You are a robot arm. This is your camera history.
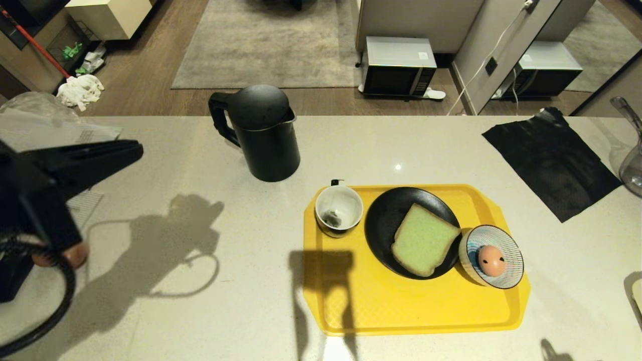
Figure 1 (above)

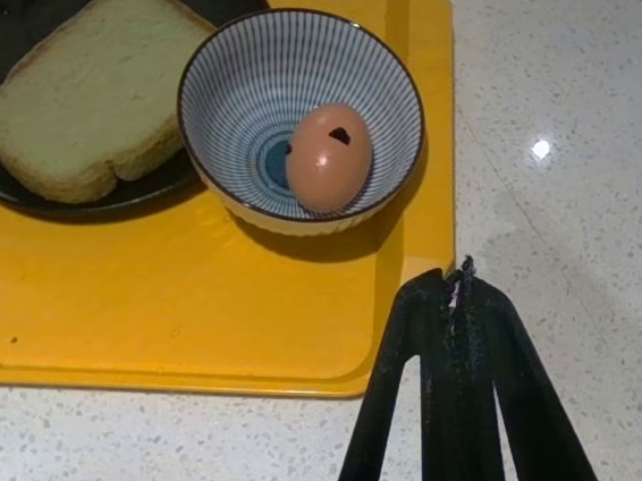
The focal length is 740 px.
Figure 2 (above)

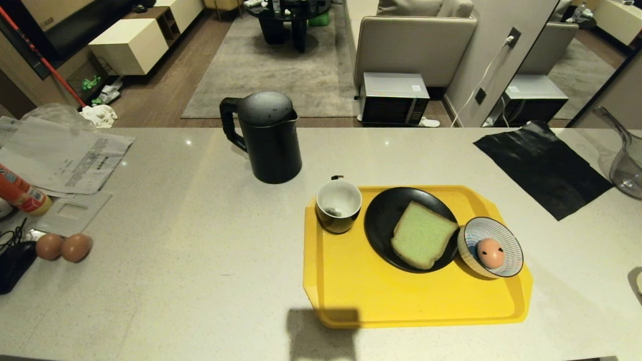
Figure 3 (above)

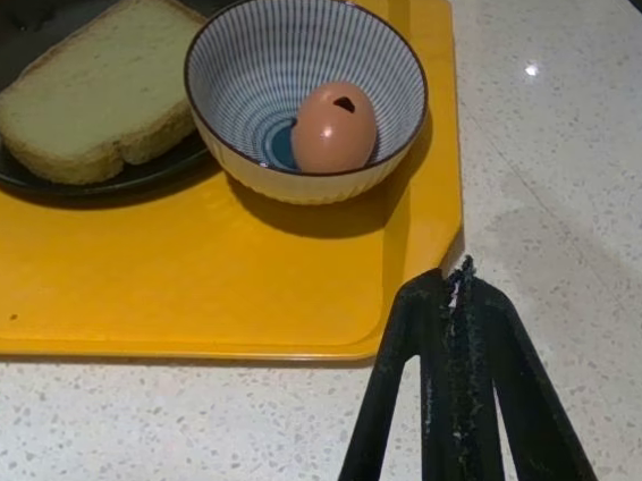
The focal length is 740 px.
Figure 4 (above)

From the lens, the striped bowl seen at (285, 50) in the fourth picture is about 15 inches away.
